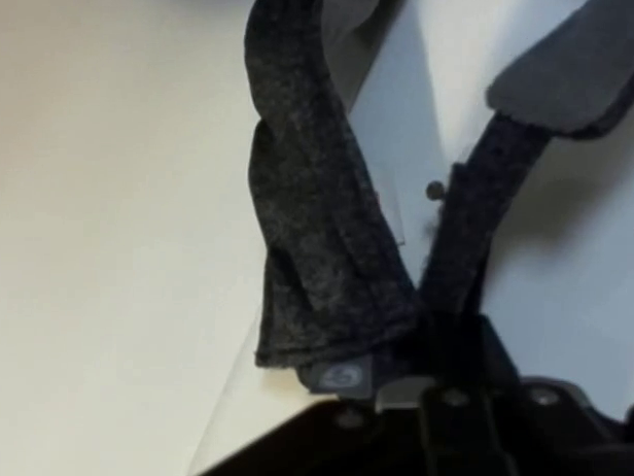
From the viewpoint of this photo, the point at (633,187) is nine inches away.
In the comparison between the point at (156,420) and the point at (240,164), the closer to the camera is the point at (156,420).
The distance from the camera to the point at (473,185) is seven inches.
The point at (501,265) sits nine inches from the camera.
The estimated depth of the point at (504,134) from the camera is seven inches.
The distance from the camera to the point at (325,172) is seven inches.
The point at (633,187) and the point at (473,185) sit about three inches from each other.
